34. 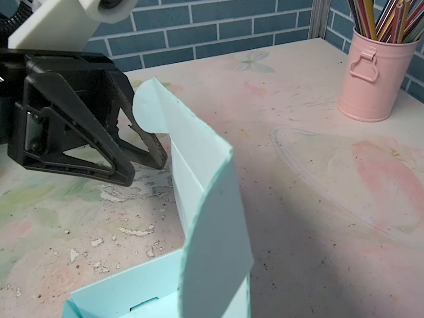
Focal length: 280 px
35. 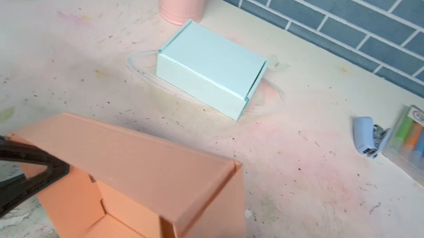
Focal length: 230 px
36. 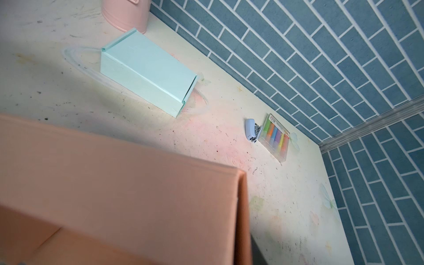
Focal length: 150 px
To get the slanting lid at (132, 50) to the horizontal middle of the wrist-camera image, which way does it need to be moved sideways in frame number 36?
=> right
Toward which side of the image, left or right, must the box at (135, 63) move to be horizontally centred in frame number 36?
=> right
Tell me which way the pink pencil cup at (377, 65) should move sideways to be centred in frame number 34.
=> left
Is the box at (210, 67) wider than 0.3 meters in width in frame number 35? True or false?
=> false
